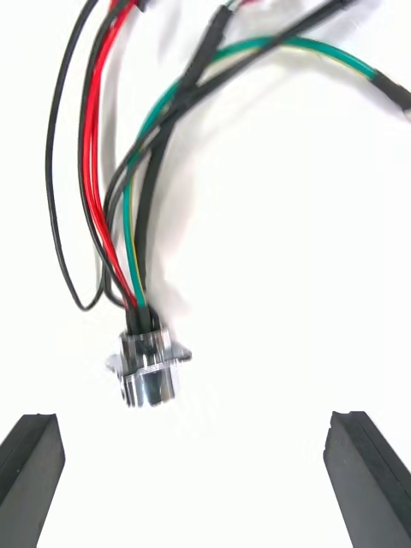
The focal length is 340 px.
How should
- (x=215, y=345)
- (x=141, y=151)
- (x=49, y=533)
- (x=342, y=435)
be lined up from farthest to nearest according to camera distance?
(x=49, y=533)
(x=215, y=345)
(x=141, y=151)
(x=342, y=435)

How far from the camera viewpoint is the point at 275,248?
0.13m

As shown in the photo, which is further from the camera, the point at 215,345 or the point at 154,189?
the point at 215,345

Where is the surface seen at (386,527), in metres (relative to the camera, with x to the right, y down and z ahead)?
(0.037, 0.051, 0.067)

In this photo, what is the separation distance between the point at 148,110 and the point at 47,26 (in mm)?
38

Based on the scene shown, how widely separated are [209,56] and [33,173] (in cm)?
7.2

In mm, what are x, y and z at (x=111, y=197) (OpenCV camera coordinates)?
(-31, -26, 116)

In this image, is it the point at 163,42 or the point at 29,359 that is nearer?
the point at 163,42

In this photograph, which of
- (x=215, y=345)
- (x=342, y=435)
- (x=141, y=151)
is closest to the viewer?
(x=342, y=435)

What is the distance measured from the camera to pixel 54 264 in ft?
0.44

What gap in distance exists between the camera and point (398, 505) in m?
0.07

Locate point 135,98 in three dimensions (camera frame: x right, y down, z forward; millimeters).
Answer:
(-22, -58, 110)

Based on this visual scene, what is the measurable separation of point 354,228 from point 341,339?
51 mm

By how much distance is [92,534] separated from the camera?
205 millimetres

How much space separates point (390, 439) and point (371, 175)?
137 millimetres

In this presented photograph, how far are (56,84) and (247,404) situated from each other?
152 mm

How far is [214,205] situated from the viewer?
0.12 m

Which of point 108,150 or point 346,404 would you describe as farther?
point 346,404

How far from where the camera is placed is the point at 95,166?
113 mm

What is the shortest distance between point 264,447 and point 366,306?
0.300 feet

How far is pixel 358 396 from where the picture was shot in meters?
0.16

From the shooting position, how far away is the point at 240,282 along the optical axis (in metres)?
0.14

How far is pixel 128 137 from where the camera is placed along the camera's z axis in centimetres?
11.5
